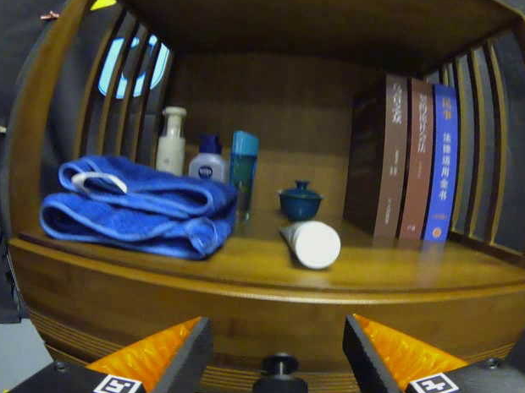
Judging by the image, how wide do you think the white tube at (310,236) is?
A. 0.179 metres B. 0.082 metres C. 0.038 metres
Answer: C.
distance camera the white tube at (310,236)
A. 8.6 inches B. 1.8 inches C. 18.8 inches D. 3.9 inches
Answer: A.
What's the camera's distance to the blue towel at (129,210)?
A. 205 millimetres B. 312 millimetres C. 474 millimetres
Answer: A.
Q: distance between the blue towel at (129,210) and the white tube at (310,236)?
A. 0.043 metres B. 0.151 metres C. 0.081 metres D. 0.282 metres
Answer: B.
